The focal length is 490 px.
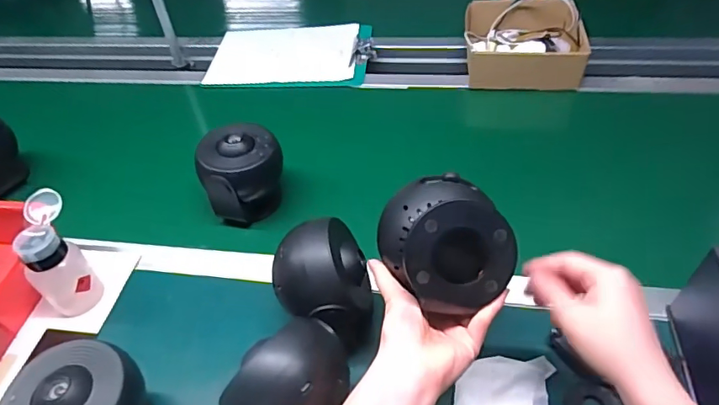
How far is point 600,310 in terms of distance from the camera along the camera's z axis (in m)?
0.368

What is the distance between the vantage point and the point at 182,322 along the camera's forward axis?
57.5cm

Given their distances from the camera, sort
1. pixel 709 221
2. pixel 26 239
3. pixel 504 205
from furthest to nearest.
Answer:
pixel 709 221
pixel 504 205
pixel 26 239

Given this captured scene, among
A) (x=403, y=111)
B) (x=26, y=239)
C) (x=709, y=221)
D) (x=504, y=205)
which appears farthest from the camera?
(x=709, y=221)

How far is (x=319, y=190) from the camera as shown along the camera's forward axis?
0.981 meters

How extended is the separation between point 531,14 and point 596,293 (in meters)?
0.706

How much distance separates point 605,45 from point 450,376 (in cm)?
105.7

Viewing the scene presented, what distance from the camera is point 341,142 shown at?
943 mm

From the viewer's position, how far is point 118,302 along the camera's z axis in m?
0.599

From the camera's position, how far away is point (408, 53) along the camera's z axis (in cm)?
98.6

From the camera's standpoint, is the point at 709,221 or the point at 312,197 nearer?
the point at 312,197

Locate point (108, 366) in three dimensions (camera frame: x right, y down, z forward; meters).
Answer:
(-0.226, 0.147, 0.434)

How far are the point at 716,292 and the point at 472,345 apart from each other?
0.245 m

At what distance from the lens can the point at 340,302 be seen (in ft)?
1.600

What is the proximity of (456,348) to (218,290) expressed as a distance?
1.054ft

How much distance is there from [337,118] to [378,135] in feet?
0.275

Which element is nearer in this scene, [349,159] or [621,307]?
[621,307]

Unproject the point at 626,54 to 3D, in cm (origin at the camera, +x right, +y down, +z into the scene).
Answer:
(60.4, -33.5, 112.1)

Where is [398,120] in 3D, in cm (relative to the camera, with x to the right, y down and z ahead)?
(7.2, -15.2, 91.0)

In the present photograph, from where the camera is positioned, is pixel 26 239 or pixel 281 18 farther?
pixel 281 18

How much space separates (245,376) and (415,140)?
619 millimetres

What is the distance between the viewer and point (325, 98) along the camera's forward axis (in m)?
0.919

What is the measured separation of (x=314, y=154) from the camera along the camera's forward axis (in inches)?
37.91
